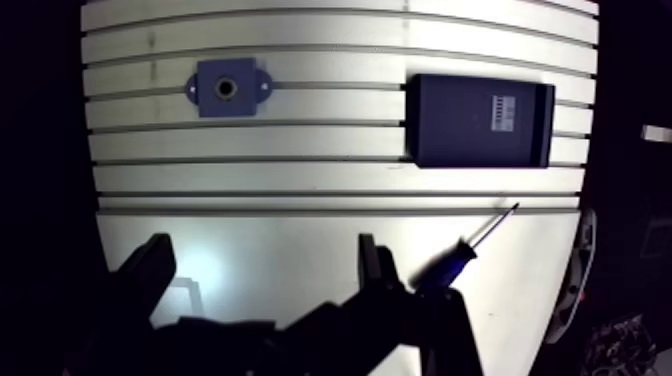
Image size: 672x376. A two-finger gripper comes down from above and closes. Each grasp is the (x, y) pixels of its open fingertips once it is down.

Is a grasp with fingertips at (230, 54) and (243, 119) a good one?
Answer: Yes

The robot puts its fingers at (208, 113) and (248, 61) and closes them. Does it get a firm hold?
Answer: No

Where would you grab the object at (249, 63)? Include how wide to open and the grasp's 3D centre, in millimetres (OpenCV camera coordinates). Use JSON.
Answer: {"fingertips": [[227, 53], [229, 120]], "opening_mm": 90, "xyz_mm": [-136, -146, 476]}

